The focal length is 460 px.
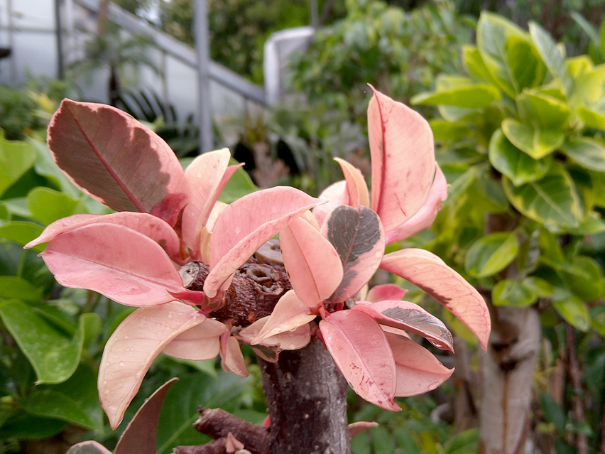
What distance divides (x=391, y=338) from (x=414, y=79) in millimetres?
2041

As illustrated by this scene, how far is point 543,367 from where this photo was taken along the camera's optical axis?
121 centimetres

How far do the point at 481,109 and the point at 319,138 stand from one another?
59.8 inches

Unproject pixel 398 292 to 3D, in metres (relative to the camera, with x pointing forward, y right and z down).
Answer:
(0.24, 0.05, 0.03)

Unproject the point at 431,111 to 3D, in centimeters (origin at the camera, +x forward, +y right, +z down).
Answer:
(194, 55, -49)

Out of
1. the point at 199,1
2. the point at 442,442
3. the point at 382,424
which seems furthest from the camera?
the point at 199,1

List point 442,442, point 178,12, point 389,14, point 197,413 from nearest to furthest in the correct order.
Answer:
point 197,413 < point 442,442 < point 178,12 < point 389,14

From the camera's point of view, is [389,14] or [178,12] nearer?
[178,12]

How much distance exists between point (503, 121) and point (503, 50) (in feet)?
0.38

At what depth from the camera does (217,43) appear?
3.43 meters

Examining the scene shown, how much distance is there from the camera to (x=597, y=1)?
252 centimetres

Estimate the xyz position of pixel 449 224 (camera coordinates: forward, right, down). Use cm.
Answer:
(68, 22, 0)

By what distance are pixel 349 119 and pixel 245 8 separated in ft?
6.78

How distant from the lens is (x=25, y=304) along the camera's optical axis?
311 mm

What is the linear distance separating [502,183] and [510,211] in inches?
1.7

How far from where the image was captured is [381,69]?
2239mm

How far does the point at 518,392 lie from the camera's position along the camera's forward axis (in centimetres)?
66

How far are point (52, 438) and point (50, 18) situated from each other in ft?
5.33

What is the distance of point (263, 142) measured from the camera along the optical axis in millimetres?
2219

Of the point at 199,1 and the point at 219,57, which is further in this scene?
the point at 219,57

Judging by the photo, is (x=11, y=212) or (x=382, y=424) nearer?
(x=11, y=212)

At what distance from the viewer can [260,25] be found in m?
4.20

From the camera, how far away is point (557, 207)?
1.75 feet
